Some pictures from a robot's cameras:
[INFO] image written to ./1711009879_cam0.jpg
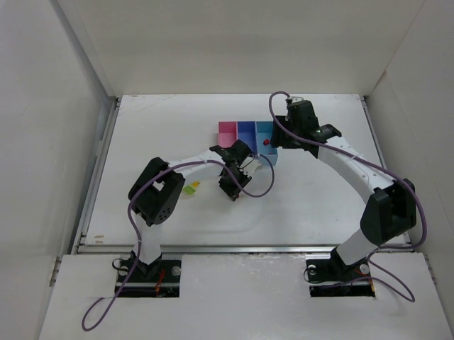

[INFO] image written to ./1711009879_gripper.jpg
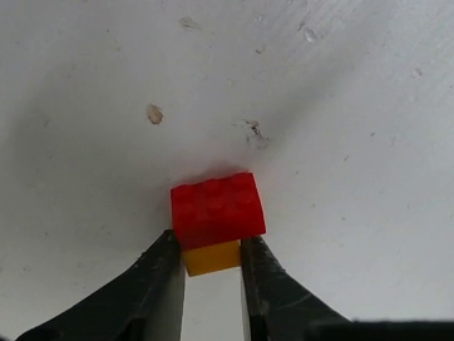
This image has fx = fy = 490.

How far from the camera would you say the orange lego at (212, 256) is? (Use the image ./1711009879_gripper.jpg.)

5.3 in from the camera.

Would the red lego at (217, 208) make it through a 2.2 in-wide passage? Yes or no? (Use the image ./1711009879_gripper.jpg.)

yes

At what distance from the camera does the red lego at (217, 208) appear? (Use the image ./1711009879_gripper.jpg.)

Close to 5.1 in.

